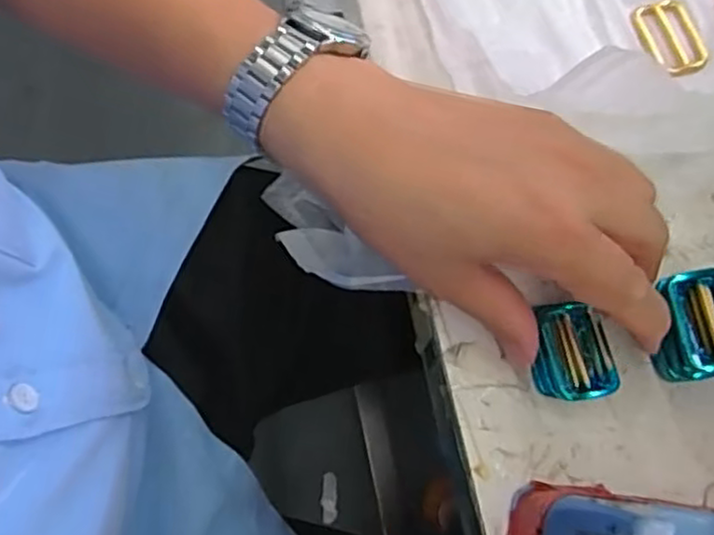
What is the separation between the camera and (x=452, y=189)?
25.7 centimetres

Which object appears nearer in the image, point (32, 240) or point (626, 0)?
point (32, 240)

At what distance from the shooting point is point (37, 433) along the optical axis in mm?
243

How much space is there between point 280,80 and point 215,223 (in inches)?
7.04

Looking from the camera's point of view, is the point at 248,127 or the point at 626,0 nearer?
the point at 248,127

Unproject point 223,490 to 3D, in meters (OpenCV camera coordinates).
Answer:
(-0.080, 0.135, 0.411)

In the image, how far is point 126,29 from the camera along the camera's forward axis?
0.307 m

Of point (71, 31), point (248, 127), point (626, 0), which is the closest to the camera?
point (248, 127)

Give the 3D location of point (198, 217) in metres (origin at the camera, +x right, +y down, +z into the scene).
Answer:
(-0.102, -0.032, 0.438)

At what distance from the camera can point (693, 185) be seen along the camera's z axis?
0.360 meters

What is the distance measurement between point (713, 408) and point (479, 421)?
11.3 cm

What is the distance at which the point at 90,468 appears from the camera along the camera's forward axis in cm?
26.8

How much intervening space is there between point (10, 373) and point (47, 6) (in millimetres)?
182

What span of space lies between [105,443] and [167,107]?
29.9cm

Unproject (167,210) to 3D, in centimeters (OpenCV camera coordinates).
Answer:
(-12.1, -3.7, 43.4)

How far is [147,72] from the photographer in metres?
0.319

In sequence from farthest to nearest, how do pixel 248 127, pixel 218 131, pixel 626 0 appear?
pixel 218 131 → pixel 626 0 → pixel 248 127

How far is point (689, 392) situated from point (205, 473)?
0.863 feet

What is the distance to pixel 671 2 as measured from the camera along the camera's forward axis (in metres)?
0.395

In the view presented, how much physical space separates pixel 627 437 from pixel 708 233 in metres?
0.114

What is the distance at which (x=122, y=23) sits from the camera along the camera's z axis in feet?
1.002

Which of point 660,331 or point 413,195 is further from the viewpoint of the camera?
point 660,331

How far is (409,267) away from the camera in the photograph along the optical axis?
11.23 inches
